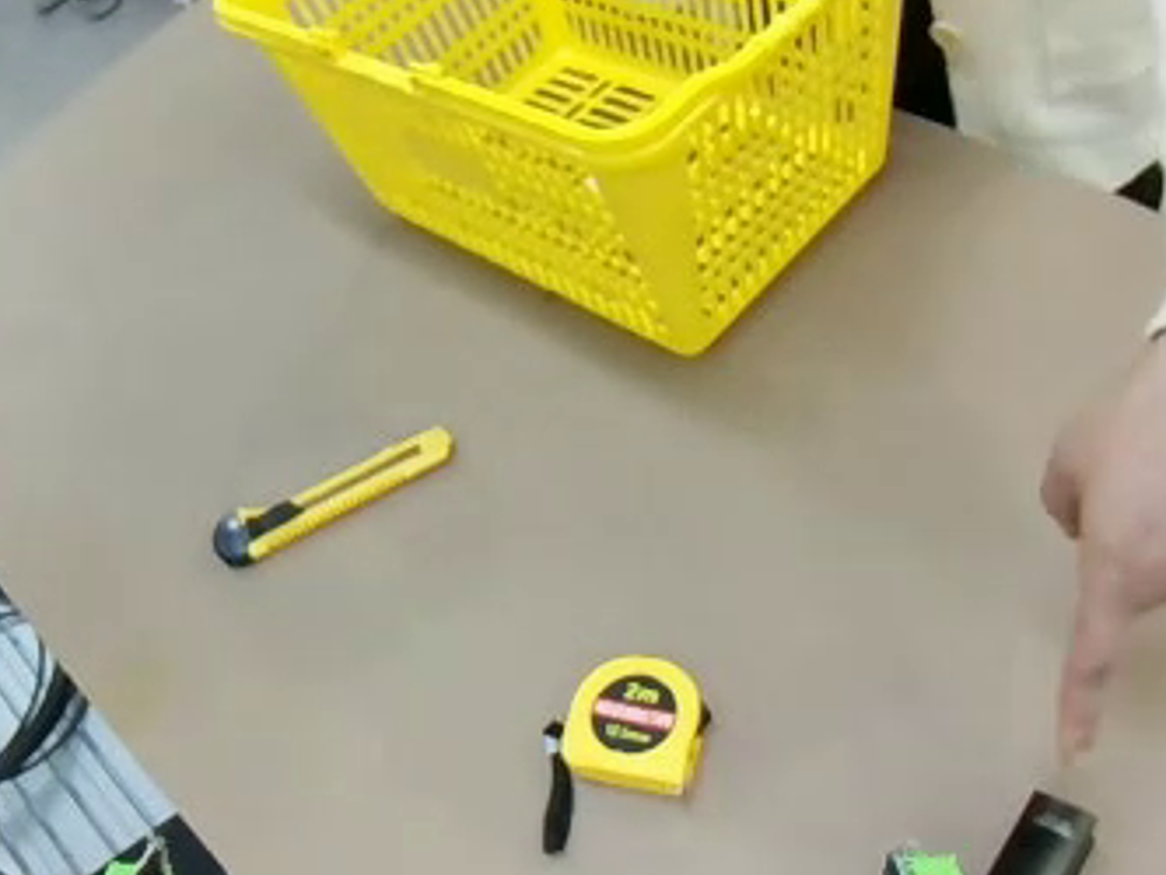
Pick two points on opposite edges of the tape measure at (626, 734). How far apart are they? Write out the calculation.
Physical size ≈ 7.4 cm
Endpoints: (554, 770), (702, 698)
Size in pixels = √((702 − 554)² + (770 − 698)²) = 165 px
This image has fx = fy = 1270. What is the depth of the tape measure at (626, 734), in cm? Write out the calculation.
Depth = focal length × physical size ÷ size in pixels = 1270 × 7.4 ÷ 165 = 57.0 cm
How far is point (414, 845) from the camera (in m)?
0.564
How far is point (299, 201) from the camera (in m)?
0.880
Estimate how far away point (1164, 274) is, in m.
0.623
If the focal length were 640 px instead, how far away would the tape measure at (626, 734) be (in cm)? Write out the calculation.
Depth = focal length × physical size ÷ size in pixels = 640 × 7.4 ÷ 165 = 28.7 cm
